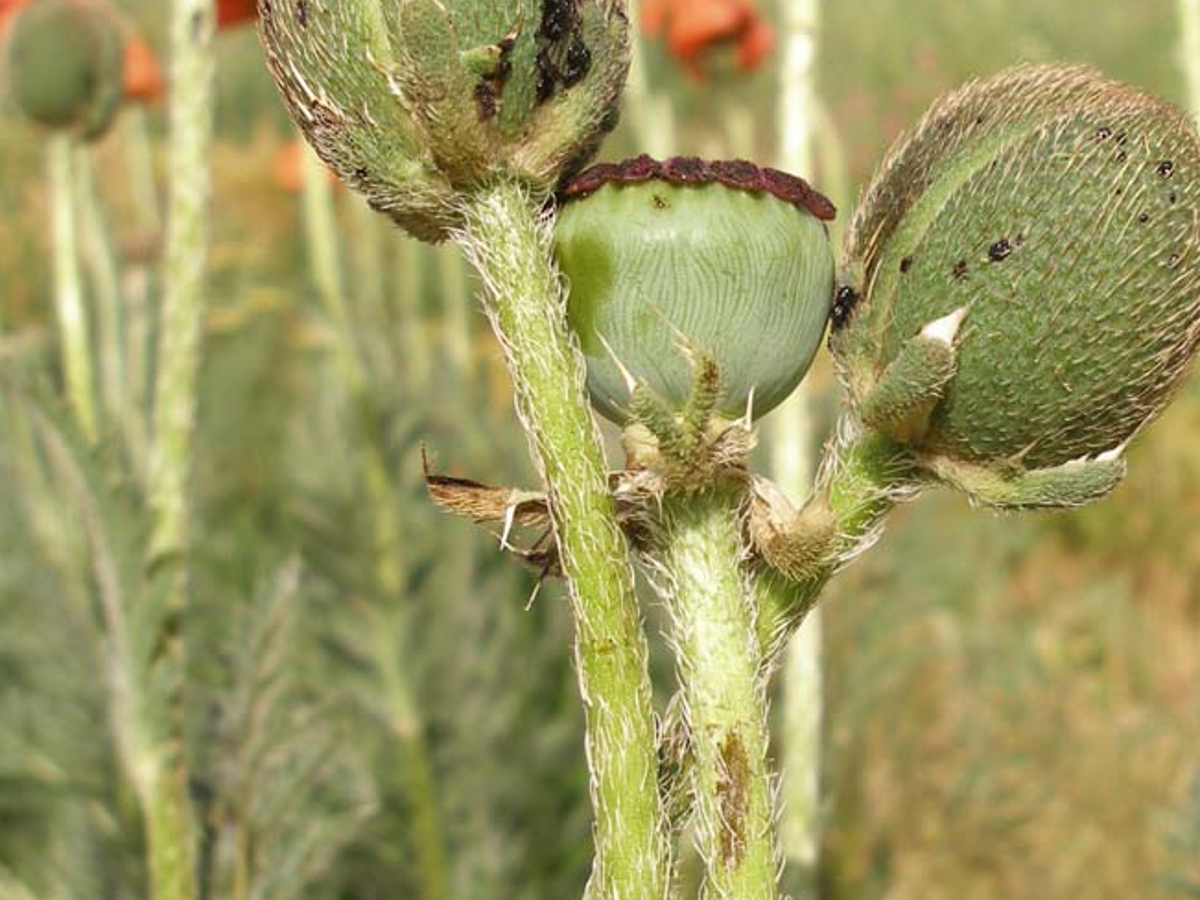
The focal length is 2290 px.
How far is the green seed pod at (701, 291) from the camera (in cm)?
20.2
